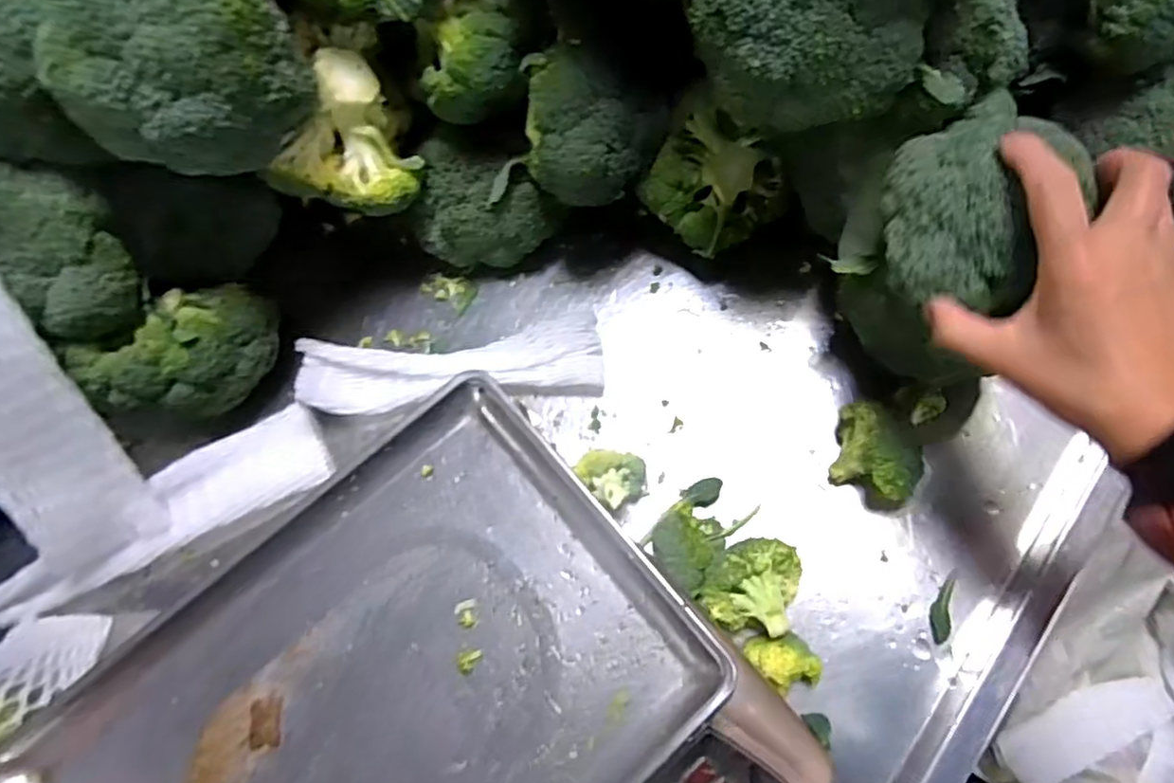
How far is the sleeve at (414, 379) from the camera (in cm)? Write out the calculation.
Opposite edges: (294, 379), (603, 351)
Actual size ≈ 24.5 cm
Size in pixels = √((603 − 294)² + (379 − 351)²) = 310 px
Focal length ≈ 690 px
Depth = focal length × actual size ÷ size in pixels = 690 × 24.5 ÷ 310 = 54.5 cm
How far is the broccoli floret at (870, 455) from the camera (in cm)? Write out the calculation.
Opposite edges: (876, 401), (876, 506)
Actual size ≈ 7.7 cm
Size in pixels = 506 − 401 = 105 px
Depth = focal length × actual size ÷ size in pixels = 690 × 7.7 ÷ 105 = 50.6 cm
